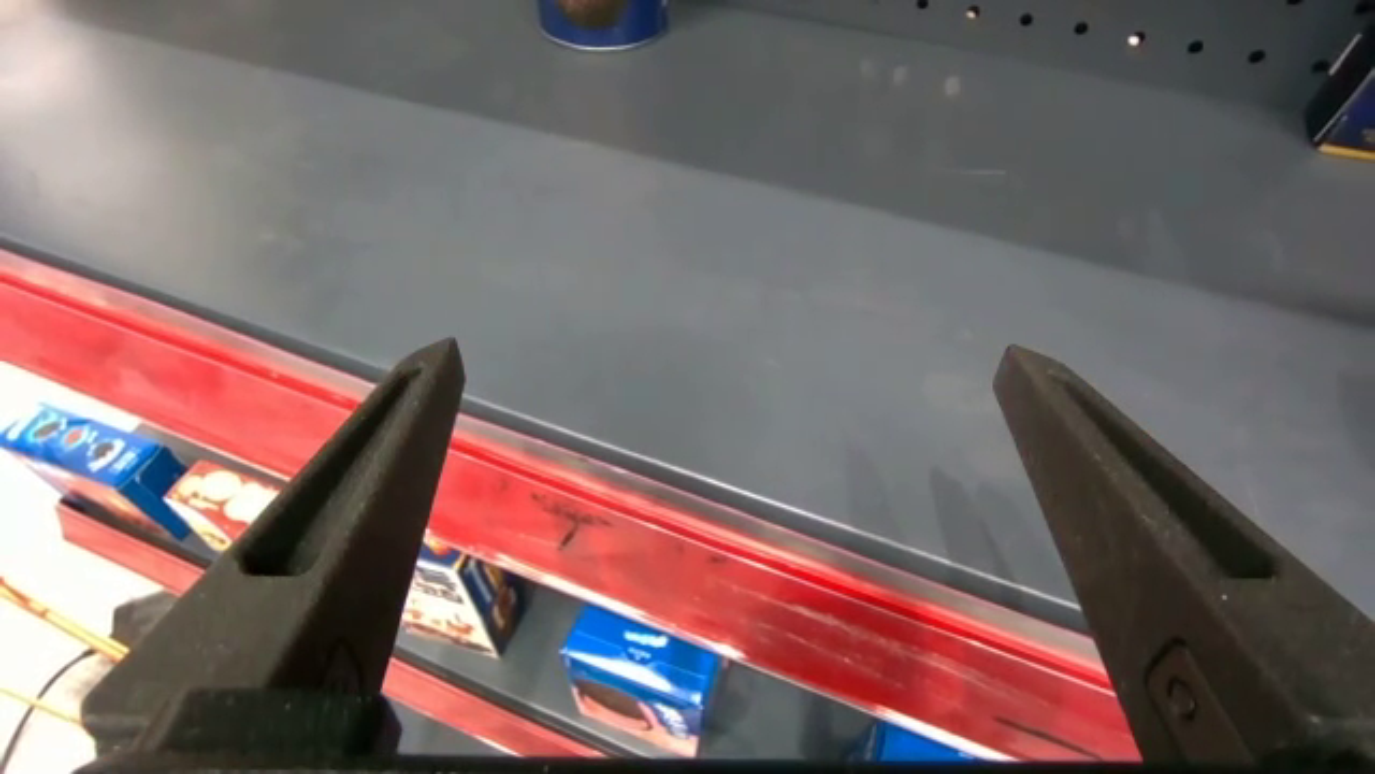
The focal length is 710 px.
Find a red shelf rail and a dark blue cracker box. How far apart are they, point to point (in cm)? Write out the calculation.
Red shelf rail: at (961, 669), depth ~ 17.3 cm
Dark blue cracker box: at (641, 676), depth ~ 44.0 cm
Offset in the image plane ~ 14.6 cm
Depth offset = 44.0 - 17.3 = 26.7 cm
Total distance = sqrt(offset in the image plane**2 + depth offset**2) = sqrt(14.6**2 + 26.7**2) = 30.4 cm
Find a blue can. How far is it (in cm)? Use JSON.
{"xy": [613, 33], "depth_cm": 32.5}
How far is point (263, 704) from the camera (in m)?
0.06
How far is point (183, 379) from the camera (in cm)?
23.2
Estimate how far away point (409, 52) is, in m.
0.32
